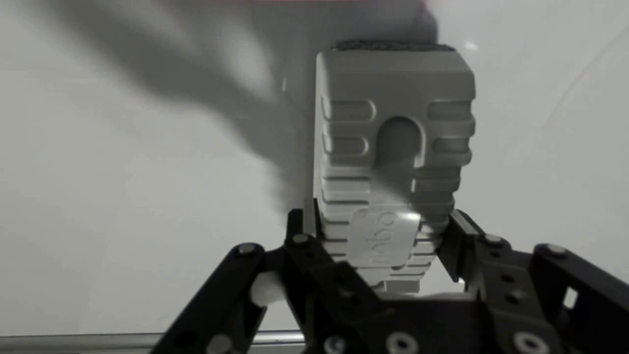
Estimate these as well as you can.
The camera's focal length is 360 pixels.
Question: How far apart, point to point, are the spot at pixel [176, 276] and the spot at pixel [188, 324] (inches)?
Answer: 8.4

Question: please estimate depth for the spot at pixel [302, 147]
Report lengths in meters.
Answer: 0.199

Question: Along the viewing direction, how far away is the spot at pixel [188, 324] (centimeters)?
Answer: 8.8

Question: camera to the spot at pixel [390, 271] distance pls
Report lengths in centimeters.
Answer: 16.6

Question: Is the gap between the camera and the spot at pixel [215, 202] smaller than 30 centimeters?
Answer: yep

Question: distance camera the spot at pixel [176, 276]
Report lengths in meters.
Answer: 0.281

